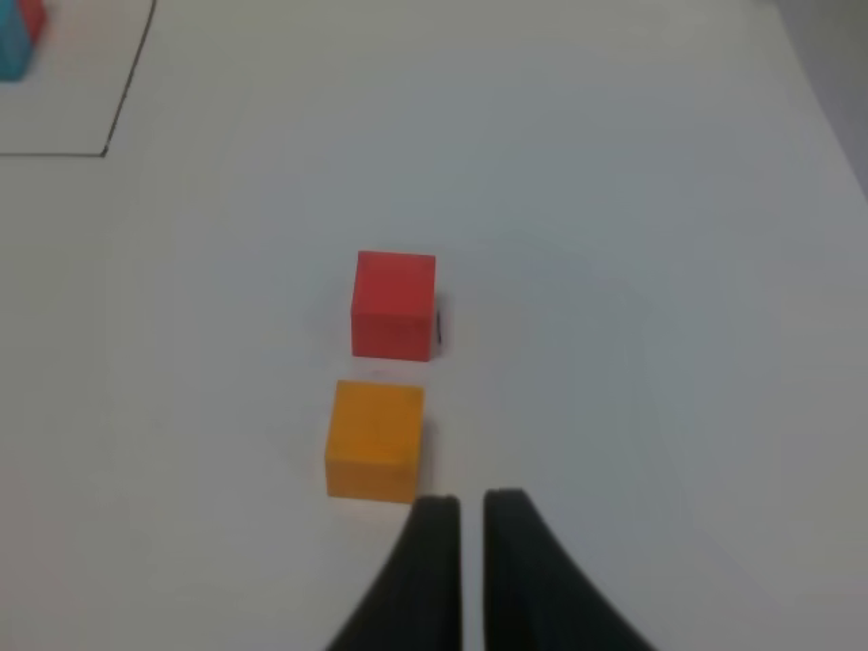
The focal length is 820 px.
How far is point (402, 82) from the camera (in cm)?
58.7
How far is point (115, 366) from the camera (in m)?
0.420
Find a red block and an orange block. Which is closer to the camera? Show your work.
Red block: at (395, 305), depth ≈ 40.4 cm
Orange block: at (372, 438), depth ≈ 36.1 cm
Depths: 36.1 < 40.4
Closer to the camera: orange block
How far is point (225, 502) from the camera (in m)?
0.379
